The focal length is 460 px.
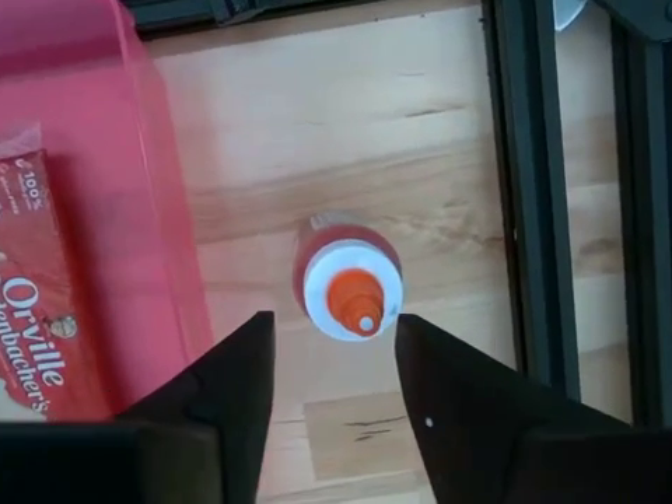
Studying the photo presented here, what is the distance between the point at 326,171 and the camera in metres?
0.215

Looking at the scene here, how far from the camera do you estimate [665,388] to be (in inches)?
8.77

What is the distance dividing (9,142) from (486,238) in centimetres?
22.6

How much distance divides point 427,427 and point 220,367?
4.1 centimetres

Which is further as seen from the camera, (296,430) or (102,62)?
(296,430)

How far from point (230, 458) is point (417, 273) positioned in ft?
0.555

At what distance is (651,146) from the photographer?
0.209 m

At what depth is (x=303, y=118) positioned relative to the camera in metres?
0.211

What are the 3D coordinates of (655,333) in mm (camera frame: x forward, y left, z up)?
(221, -146, -38)

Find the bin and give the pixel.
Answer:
(149, 210)

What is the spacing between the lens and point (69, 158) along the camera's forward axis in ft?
0.673

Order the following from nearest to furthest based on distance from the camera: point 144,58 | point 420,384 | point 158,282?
point 420,384, point 144,58, point 158,282

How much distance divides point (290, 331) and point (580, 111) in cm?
17.0

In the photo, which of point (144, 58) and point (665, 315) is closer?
point (144, 58)

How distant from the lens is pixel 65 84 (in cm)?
20.1

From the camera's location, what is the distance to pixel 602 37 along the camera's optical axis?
0.707 feet

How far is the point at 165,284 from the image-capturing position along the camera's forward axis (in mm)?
216

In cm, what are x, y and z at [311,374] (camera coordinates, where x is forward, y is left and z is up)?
(22.7, 1.3, -6.1)
